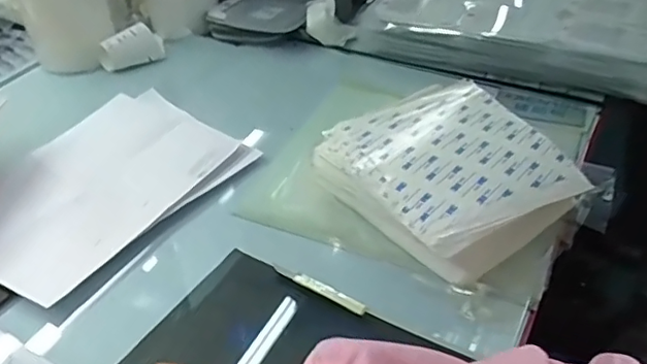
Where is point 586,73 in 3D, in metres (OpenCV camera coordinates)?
(0.369, -0.152, 0.850)

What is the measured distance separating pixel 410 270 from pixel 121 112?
1.418 feet

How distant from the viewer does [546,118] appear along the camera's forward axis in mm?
813

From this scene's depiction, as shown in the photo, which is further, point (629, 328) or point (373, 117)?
point (629, 328)

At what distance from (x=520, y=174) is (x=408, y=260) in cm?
14.2

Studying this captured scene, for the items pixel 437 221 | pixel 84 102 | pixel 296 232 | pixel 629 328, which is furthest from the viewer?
pixel 629 328

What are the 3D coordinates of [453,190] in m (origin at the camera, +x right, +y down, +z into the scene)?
(0.125, 0.008, 0.583)

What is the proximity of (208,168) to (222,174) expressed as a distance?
0.73 inches

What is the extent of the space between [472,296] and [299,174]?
9.25 inches

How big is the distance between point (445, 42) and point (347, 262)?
43.6 centimetres

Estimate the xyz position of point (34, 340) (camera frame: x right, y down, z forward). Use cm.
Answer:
(-26.0, 14.3, 54.6)

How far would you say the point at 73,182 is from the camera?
707 millimetres

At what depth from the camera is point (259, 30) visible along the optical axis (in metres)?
0.94

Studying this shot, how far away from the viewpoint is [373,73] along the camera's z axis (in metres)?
0.94

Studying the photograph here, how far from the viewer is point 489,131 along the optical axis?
657mm

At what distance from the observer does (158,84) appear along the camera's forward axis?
0.95 meters

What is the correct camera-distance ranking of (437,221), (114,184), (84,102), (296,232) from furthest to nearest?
(84,102) > (114,184) > (296,232) > (437,221)

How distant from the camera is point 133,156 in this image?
72.4cm

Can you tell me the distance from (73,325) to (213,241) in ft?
0.50

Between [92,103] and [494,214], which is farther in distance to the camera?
[92,103]

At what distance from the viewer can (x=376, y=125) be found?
2.203 ft

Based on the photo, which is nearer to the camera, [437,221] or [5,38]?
[437,221]

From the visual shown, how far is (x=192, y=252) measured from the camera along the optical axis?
621 millimetres
